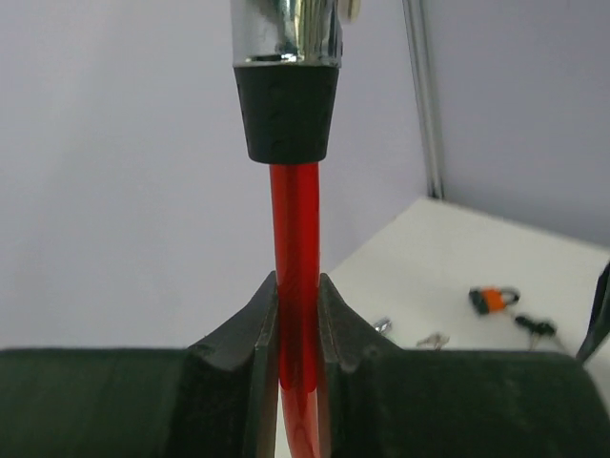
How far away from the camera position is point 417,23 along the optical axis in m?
0.691

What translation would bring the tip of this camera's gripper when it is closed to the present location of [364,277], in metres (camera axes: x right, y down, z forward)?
(0.118, 0.068, 0.597)

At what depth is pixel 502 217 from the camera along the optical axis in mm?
816

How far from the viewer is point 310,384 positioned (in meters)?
0.115

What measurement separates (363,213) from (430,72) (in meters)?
0.315

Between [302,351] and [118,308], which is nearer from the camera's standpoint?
[302,351]

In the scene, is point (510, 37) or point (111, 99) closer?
point (111, 99)

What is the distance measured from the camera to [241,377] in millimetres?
51

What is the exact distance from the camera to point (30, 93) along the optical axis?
396 mm

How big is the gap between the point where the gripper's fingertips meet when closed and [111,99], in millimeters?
418

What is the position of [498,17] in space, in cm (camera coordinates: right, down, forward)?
(31.2, -35.5, 60.0)

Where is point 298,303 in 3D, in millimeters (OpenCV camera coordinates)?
(-3, 20, 107)

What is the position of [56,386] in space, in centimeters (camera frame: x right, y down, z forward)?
(-2.2, 1.4, 3.2)

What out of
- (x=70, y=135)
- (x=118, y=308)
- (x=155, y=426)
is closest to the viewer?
(x=155, y=426)

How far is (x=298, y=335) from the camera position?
10.9cm

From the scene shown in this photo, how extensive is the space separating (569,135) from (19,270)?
0.839 metres

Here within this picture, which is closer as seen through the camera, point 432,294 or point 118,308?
point 118,308

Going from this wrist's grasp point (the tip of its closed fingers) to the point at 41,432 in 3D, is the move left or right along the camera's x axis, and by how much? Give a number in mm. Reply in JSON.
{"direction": "left", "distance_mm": 18}

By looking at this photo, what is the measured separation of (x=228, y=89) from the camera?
1.734 feet

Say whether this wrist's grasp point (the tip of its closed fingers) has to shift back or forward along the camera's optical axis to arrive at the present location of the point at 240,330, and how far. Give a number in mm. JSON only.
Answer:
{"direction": "back", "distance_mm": 61}

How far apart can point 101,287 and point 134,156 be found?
0.188m

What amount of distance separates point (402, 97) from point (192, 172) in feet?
1.508

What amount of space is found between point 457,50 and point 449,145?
0.669ft

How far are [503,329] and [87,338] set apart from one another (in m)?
0.617

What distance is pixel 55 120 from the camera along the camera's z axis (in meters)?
0.418

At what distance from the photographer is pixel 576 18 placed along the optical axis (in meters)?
0.525

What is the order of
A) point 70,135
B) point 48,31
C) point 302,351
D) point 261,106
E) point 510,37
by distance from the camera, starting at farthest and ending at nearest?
1. point 510,37
2. point 70,135
3. point 48,31
4. point 302,351
5. point 261,106
